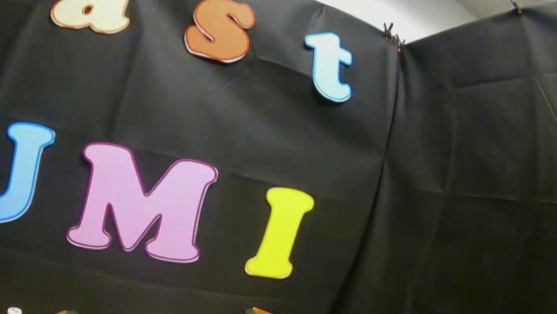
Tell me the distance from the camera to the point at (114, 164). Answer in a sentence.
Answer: It's 72.4cm away.
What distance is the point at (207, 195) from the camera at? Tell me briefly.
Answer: About 82.6cm.
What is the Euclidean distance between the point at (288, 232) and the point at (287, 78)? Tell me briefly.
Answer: Approximately 50.9cm.
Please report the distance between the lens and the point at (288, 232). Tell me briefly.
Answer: Approximately 92.5cm.
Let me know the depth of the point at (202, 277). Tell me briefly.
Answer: About 79.5cm from the camera.
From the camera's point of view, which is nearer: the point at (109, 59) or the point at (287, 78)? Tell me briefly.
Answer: The point at (109, 59), by the look of it.
